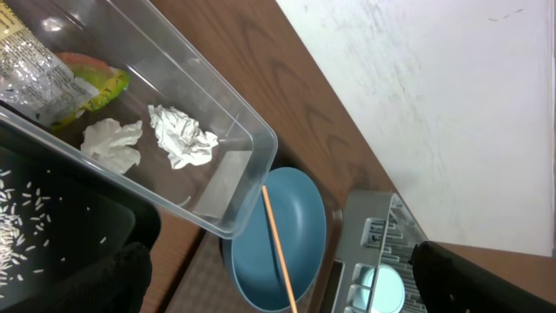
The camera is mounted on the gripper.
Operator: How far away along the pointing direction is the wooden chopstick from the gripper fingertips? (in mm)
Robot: 244 millimetres ahead.
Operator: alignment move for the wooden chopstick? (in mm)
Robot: Go 11 millimetres to the right and 291 millimetres down.
